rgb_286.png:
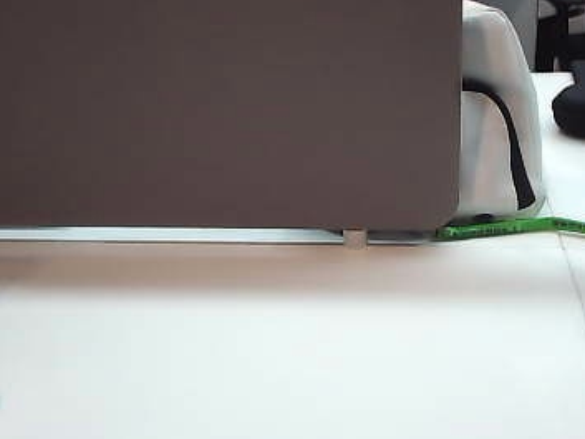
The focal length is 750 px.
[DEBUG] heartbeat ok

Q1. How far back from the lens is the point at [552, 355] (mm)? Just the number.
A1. 552

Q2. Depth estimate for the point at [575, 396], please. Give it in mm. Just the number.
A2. 508

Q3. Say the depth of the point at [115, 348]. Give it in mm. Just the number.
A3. 606

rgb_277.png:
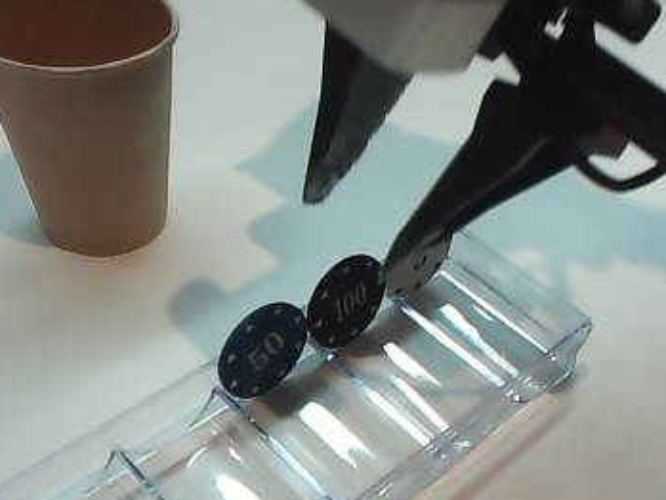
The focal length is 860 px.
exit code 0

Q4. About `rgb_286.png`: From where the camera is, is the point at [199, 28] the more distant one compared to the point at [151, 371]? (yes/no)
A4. Yes.

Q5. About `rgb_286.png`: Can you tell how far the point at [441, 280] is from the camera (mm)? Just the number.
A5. 667

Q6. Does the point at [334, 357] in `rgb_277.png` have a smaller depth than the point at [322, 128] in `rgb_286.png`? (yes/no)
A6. Yes.

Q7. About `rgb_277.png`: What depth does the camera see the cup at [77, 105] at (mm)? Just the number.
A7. 303

